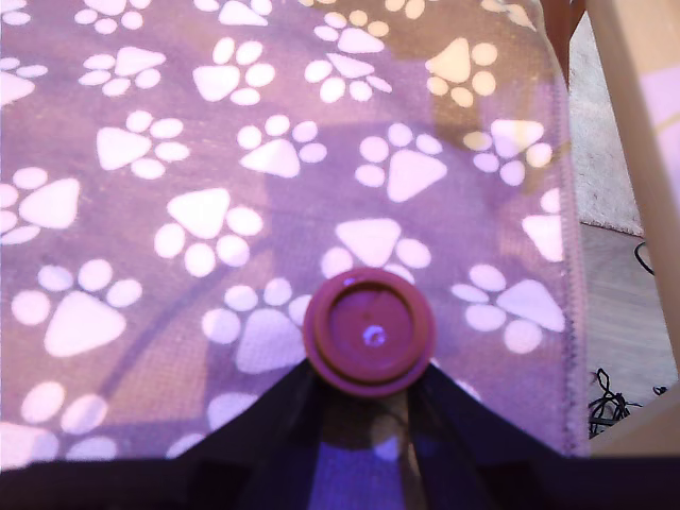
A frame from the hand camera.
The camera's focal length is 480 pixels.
quick q: the point at (468, 70) farther from cam than the point at (388, 181)?
yes
Please report the distance between the lens and the purple paw-print tablecloth at (159, 159).
6.6 in
the depth at the point at (419, 240)?
6.1 in
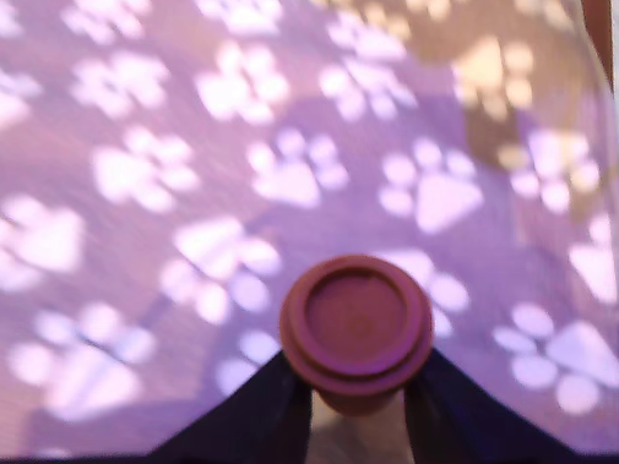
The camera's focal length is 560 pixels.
quick q: the point at (170, 250) farther from cam than the point at (439, 446)?
yes
Please report the distance between the lens and the point at (292, 345).
3.9 in
the depth at the point at (126, 236)?
7.7 in
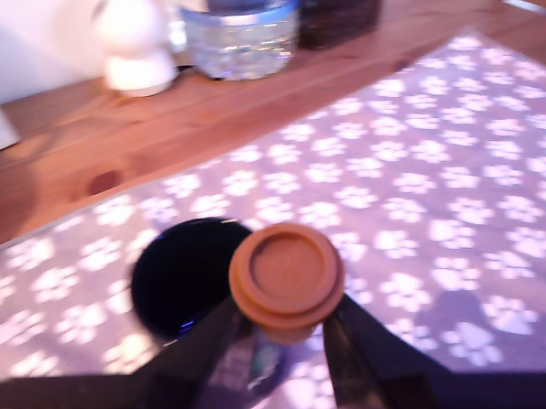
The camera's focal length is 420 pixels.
quick q: the coffee capsule at (288, 276) farther from cam than the coffee cup at (185, 276)?
no
Please report the distance between the lens and the point at (89, 211).
14.8 in
the depth at the point at (319, 353)?
11.2 in
